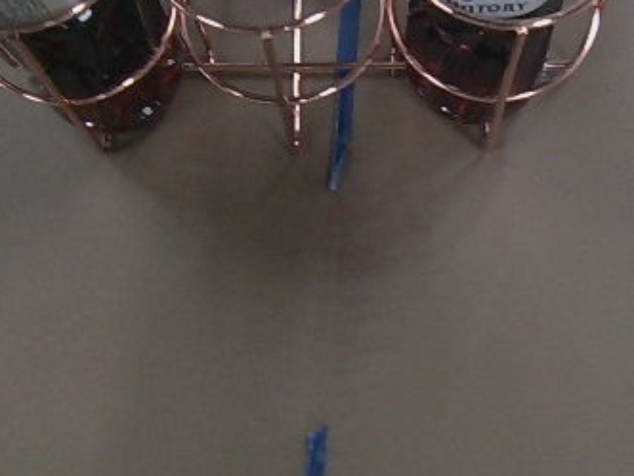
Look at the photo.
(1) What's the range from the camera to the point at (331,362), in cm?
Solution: Roughly 38.7cm
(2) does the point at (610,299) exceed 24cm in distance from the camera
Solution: Yes
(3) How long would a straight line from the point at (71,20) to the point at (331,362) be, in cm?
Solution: Roughly 17.3cm
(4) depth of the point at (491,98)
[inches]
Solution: Roughly 14.1in
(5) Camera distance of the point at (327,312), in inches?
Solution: Roughly 15.5in
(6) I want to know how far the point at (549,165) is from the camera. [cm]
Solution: Roughly 40.4cm
